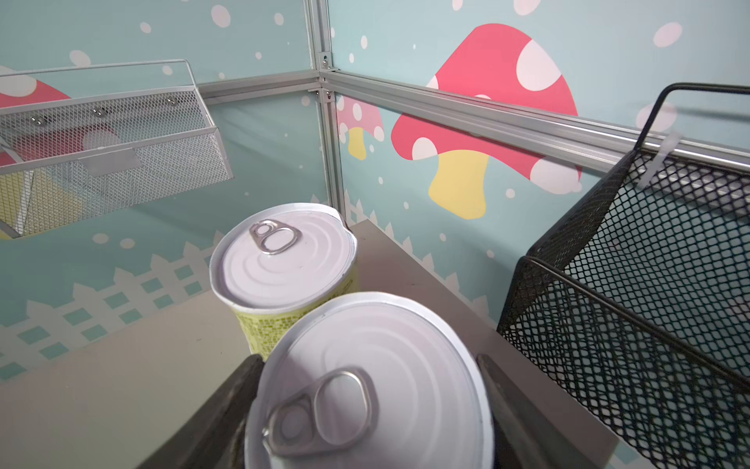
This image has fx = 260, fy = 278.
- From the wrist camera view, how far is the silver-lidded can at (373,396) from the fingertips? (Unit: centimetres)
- 1.1 cm
